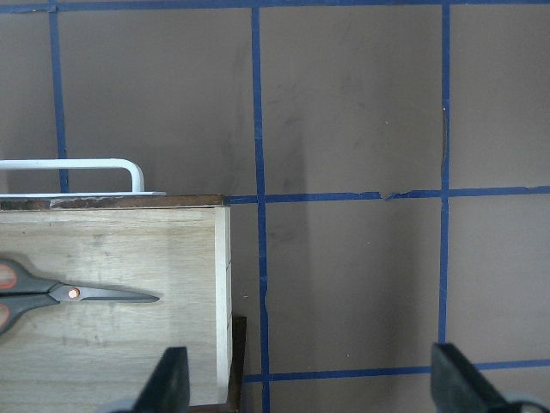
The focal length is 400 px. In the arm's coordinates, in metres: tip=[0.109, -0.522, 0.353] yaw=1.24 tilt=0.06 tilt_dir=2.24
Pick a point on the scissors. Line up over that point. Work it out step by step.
Scissors: at (26, 292)
Going straight down, the gripper lands at: (278, 239)
Offset right in the image ≈ -0.247 m
Offset up in the image ≈ -0.029 m
Image right, in the arm's axes = (cos(yaw), sin(yaw)) = (cos(1.24), sin(1.24)) = (0.325, 0.946)
Image up, in the arm's axes = (-sin(yaw), cos(yaw)) = (-0.946, 0.325)
Move = offset right × image right + offset up × image up = -0.247 × (0.325, 0.946) + (-0.029) × (-0.946, 0.325) = (-0.053, -0.243) m
New position = tip + move = (0.109, -0.522) + (-0.053, -0.243) = (0.056, -0.765) m
Distance to move = √((-0.053)² + (-0.243)²) = 0.249 m
Already lined up (within 0.02 m)? 0.249 ≥ 0.02, so no
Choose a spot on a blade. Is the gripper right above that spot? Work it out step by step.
Blade: at (65, 292)
Going straight down, the gripper lands at: (278, 239)
Offset right in the image ≈ -0.210 m
Offset up in the image ≈ -0.031 m
Image right, in the arm's axes = (cos(yaw), sin(yaw)) = (cos(1.24), sin(1.24)) = (0.325, 0.946)
Image up, in the arm's axes = (-sin(yaw), cos(yaw)) = (-0.946, 0.325)
Move = offset right × image right + offset up × image up = -0.210 × (0.325, 0.946) + (-0.031) × (-0.946, 0.325) = (-0.039, -0.209) m
New position = tip + move = (0.109, -0.522) + (-0.039, -0.209) = (0.070, -0.731) m
Distance to move = √((-0.039)² + (-0.209)²) = 0.213 m
Lined up (within 0.02 m)? 0.213 ≥ 0.02, so no
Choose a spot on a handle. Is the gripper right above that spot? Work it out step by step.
Handle: at (14, 305)
Going straight down, the gripper lands at: (278, 239)
Offset right in the image ≈ -0.258 m
Offset up in the image ≈ -0.041 m
Image right, in the arm's axes = (cos(yaw), sin(yaw)) = (cos(1.24), sin(1.24)) = (0.325, 0.946)
Image up, in the arm's axes = (-sin(yaw), cos(yaw)) = (-0.946, 0.325)
Move = offset right × image right + offset up × image up = -0.258 × (0.325, 0.946) + (-0.041) × (-0.946, 0.325) = (-0.045, -0.257) m
New position = tip + move = (0.109, -0.522) + (-0.045, -0.257) = (0.064, -0.779) m
Distance to move = √((-0.045)² + (-0.257)²) = 0.261 m
Lined up (within 0.02 m)? 0.261 ≥ 0.02, so no
